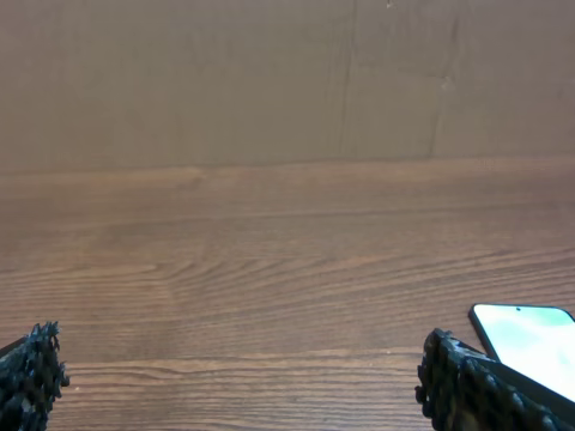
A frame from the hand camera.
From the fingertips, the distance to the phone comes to 11.9 inches.
